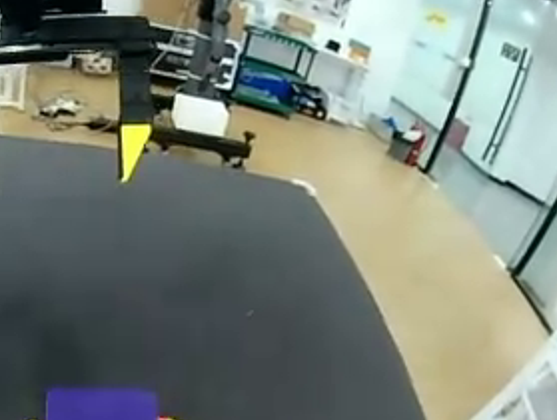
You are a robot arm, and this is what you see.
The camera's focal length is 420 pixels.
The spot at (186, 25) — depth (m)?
Approximately 3.506 m.
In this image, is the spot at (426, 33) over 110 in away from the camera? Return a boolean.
True
